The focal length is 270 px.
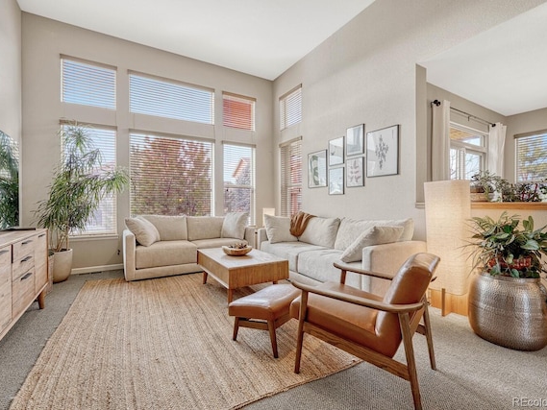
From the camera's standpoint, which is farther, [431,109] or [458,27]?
[431,109]

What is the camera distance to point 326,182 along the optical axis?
447 cm

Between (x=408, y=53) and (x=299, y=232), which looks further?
(x=299, y=232)

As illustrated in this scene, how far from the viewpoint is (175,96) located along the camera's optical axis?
4873 millimetres

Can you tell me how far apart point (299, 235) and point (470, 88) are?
336 cm

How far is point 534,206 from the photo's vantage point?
2328 mm

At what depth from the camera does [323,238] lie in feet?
12.7

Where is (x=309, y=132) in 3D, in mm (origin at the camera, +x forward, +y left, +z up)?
(4851, -630, 1309)

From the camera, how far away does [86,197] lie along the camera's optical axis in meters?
3.74

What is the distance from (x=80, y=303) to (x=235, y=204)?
10.3ft

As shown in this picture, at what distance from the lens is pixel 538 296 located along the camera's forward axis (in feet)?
6.42

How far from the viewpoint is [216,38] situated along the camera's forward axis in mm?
4349

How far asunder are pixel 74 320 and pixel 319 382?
2.24m

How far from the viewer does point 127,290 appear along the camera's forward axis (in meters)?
3.27

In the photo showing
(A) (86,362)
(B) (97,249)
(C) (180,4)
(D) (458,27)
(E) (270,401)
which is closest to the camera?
(E) (270,401)

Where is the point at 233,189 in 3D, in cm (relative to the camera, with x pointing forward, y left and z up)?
(546, 82, 31)

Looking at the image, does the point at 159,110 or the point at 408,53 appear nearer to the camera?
the point at 408,53

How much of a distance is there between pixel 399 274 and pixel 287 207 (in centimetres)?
422

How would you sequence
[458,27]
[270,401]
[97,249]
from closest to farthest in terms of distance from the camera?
[270,401] < [458,27] < [97,249]

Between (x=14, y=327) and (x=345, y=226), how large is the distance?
11.5 feet

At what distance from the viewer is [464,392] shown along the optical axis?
1560 millimetres

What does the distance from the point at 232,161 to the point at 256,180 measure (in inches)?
24.7

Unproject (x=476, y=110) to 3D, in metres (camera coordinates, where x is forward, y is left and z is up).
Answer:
(4.68, -3.43, 1.60)
